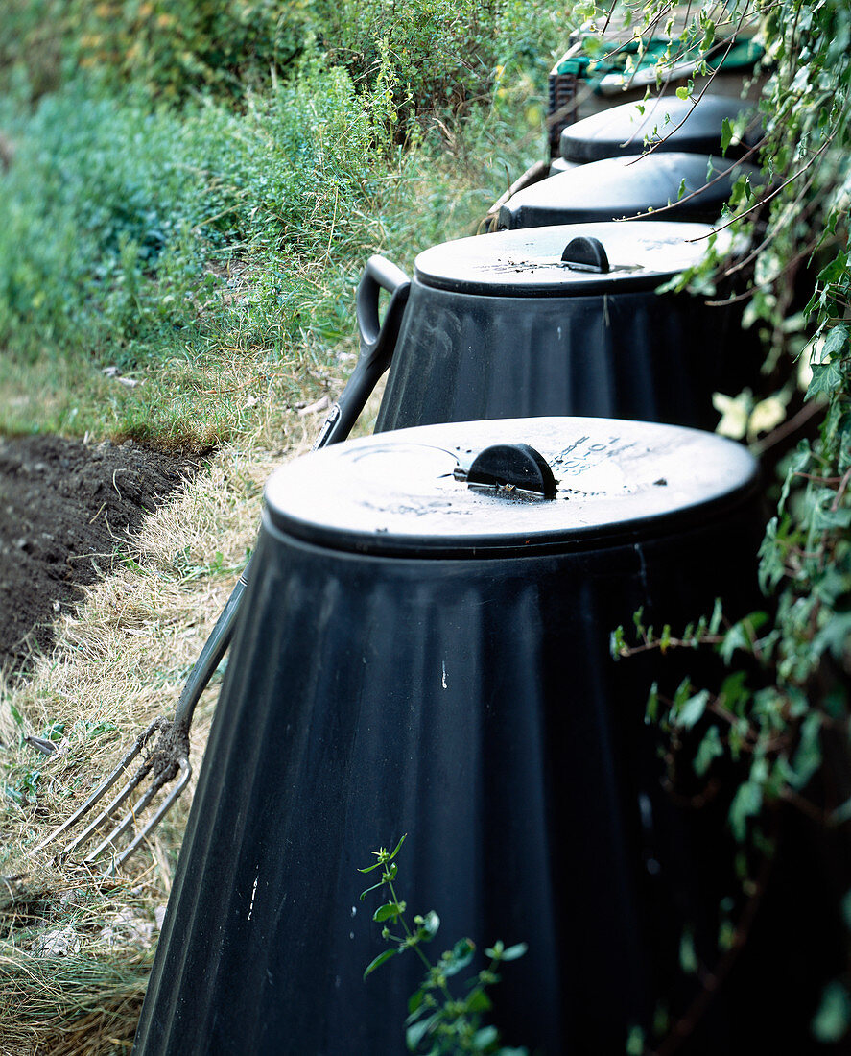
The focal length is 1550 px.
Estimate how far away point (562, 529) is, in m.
1.370
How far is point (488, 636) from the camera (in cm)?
137.2
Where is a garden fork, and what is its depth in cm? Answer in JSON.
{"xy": [222, 633], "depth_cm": 204.4}
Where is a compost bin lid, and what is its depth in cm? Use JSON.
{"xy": [496, 516], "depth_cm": 142.1}
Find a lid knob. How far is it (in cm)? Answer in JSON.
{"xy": [513, 468], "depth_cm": 148.3}
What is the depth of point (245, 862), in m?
1.459
